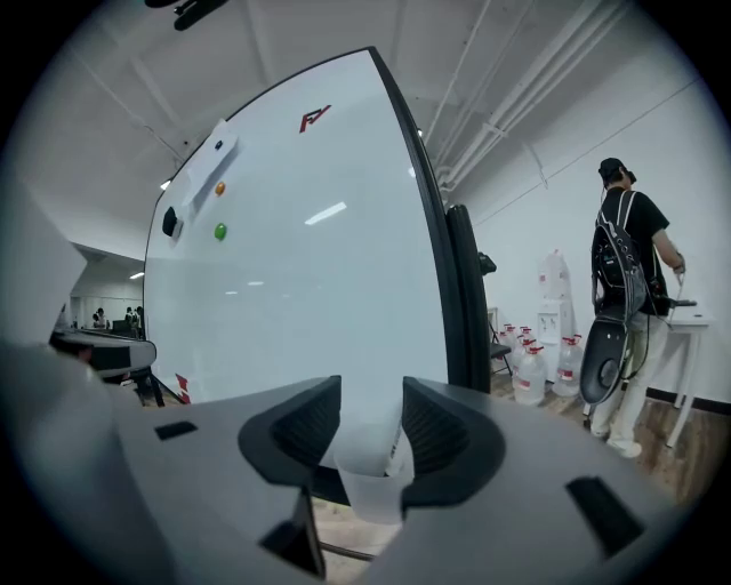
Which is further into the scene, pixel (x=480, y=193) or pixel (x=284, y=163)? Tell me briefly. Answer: Pixel (x=480, y=193), by depth.
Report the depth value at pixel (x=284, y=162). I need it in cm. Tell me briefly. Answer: 22.5 cm.
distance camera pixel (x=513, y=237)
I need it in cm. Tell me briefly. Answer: That's 190.3 cm.
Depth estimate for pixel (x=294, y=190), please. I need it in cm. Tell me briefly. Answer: Roughly 21.4 cm.
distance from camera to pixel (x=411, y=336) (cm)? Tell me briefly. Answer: It's about 16.5 cm away.
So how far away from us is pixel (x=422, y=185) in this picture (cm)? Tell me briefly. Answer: It's 16.9 cm away.
